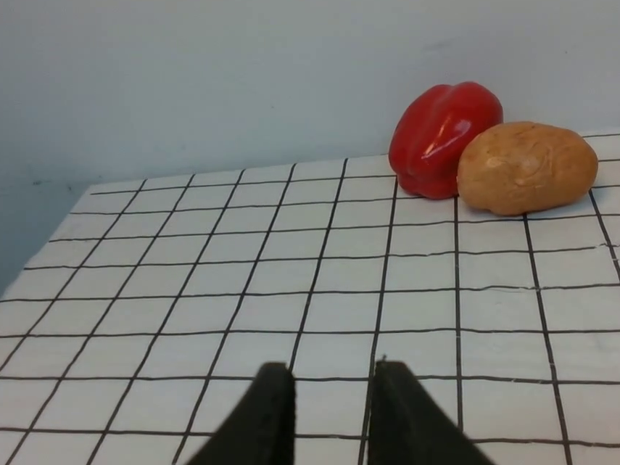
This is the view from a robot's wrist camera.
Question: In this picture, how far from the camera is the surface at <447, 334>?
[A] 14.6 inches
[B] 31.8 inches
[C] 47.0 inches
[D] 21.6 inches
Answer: A

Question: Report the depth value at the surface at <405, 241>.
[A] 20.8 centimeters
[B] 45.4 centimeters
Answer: B

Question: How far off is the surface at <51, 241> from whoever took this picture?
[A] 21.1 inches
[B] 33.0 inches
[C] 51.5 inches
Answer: A

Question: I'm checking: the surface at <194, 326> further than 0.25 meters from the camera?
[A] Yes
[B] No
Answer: A

